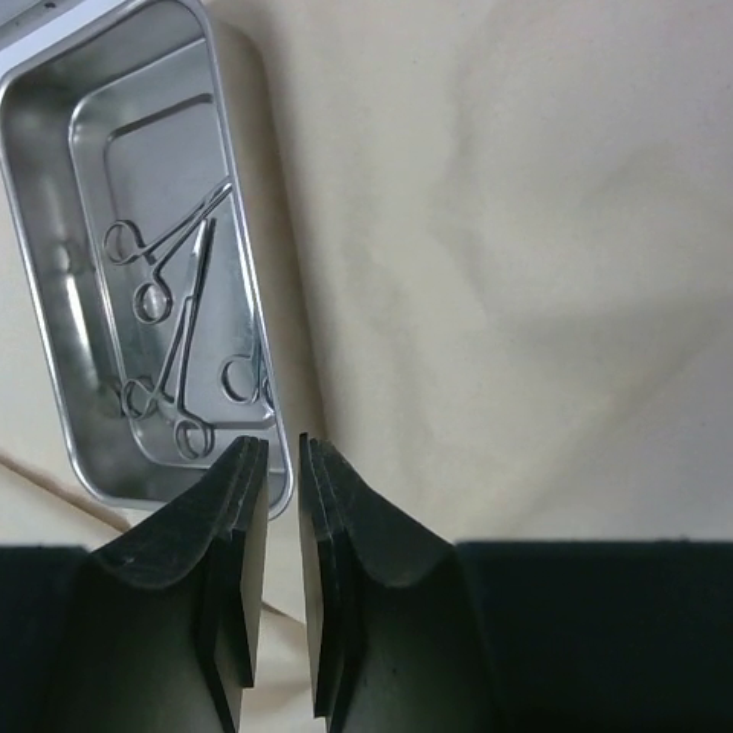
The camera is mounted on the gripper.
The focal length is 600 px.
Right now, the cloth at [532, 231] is 139 millimetres from the gripper tips.
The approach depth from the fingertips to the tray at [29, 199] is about 210 millimetres.
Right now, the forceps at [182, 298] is 193 millimetres from the gripper tips.
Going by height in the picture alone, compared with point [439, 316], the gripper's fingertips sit lower.
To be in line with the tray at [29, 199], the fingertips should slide 142 millimetres left.
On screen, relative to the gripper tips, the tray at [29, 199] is higher.
